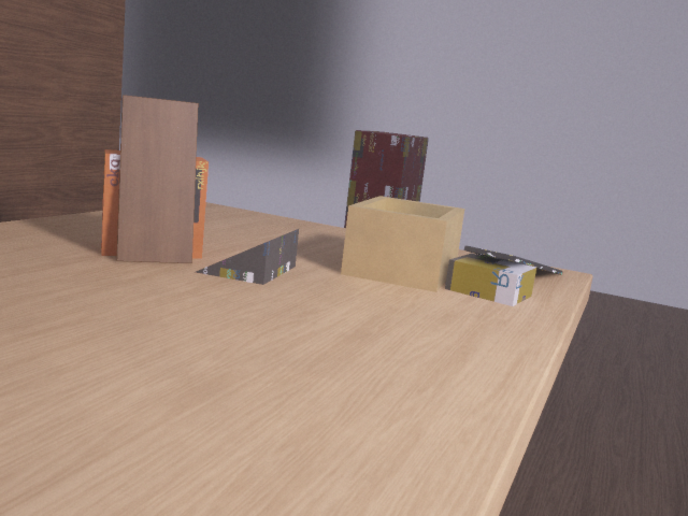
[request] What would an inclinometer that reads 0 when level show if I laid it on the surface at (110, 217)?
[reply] About 90 deg
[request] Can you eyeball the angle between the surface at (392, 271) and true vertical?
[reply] About 0 deg
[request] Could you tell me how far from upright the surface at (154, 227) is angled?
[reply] About 12 deg
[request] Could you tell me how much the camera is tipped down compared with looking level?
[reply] About 12 deg
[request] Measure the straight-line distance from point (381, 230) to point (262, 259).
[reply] About 4.4 inches
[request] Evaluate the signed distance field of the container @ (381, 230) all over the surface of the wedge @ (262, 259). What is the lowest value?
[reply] About 1.7 inches
